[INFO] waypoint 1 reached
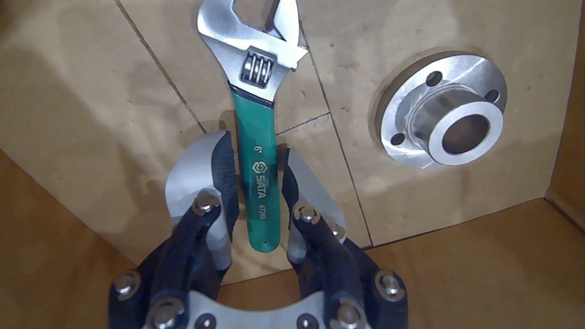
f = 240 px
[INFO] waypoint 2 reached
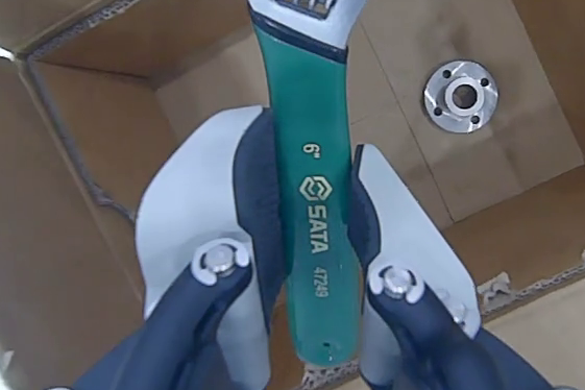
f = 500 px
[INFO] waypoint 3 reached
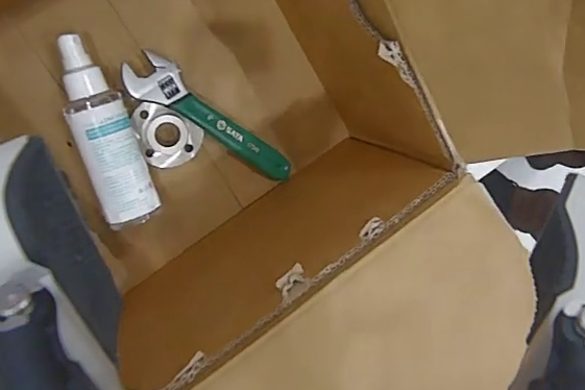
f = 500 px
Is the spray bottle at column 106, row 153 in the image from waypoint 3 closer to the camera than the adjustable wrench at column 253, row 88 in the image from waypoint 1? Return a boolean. false
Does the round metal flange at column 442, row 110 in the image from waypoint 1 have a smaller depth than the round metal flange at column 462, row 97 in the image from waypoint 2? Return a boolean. true
